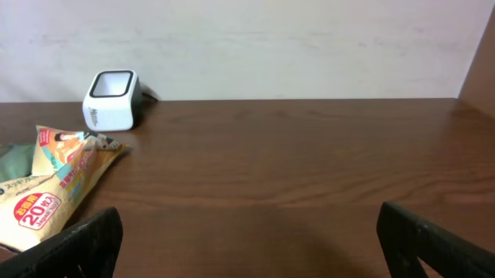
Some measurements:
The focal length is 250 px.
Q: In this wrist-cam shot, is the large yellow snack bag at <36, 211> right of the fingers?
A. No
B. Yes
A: A
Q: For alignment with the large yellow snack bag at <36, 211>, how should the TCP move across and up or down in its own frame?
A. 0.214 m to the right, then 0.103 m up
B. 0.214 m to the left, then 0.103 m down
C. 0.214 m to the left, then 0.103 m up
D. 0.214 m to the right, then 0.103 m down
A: B
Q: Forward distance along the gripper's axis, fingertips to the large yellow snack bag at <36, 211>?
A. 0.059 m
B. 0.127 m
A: B
